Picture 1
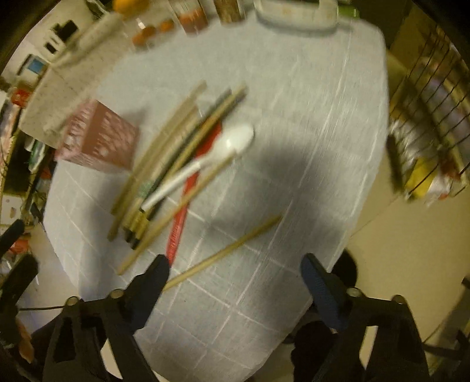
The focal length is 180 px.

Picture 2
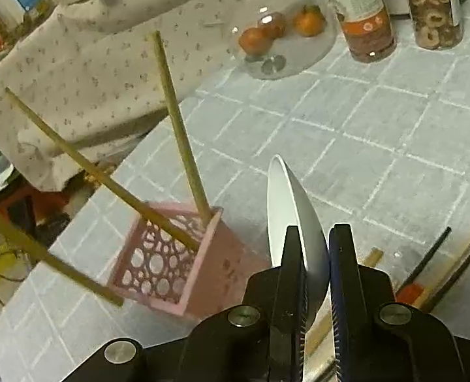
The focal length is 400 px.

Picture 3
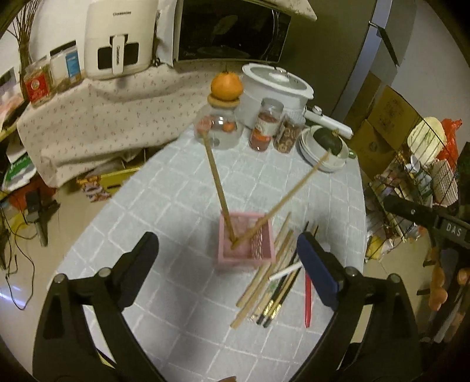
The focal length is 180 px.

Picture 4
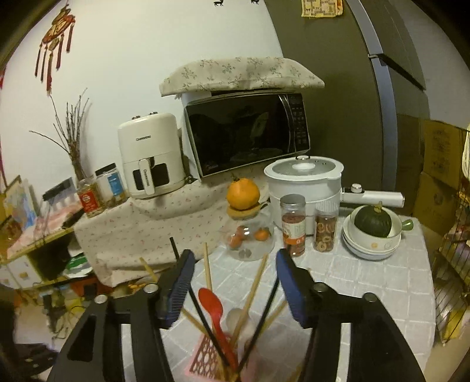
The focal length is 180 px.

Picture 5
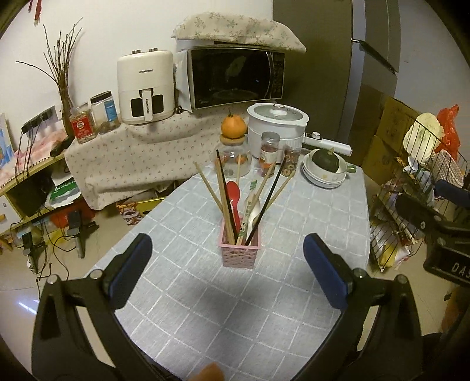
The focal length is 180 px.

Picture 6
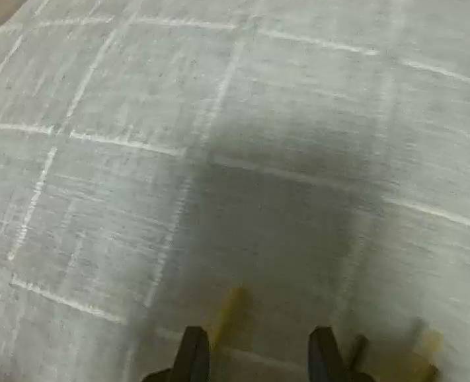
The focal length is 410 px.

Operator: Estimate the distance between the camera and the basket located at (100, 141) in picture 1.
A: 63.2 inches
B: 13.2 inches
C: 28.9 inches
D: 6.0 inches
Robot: D: 6.0 inches
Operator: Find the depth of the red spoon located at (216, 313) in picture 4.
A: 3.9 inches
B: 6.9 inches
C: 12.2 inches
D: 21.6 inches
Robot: B: 6.9 inches
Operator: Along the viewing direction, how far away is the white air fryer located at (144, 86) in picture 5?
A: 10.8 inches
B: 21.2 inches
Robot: B: 21.2 inches
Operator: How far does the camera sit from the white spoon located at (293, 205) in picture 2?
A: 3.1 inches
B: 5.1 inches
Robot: B: 5.1 inches
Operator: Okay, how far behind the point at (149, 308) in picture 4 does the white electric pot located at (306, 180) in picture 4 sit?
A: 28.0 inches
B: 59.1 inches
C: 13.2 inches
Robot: C: 13.2 inches
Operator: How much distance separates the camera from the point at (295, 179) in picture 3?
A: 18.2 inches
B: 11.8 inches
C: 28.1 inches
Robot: A: 18.2 inches
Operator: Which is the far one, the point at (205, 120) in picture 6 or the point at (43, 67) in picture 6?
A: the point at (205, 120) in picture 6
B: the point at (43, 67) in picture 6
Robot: B: the point at (43, 67) in picture 6
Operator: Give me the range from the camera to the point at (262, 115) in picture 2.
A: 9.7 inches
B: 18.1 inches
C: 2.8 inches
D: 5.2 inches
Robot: B: 18.1 inches
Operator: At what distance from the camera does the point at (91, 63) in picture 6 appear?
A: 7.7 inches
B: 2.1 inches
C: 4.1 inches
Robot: A: 7.7 inches
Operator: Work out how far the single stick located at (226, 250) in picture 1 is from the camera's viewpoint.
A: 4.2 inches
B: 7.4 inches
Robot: B: 7.4 inches
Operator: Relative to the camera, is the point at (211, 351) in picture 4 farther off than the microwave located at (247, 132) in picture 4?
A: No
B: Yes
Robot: A: No
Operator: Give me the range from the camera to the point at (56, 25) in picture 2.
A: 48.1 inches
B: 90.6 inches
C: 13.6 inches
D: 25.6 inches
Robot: D: 25.6 inches
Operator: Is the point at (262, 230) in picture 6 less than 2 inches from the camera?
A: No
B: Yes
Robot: A: No
